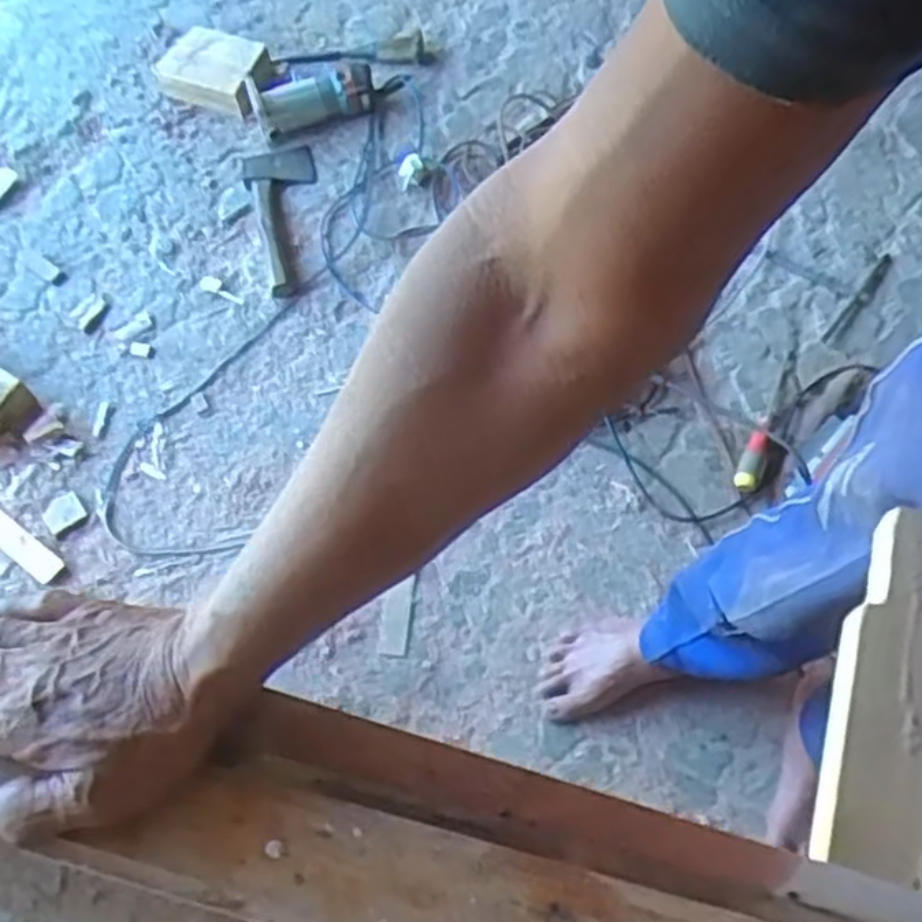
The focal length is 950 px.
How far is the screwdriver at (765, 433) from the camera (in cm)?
132.2
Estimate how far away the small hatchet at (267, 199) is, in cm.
152.8
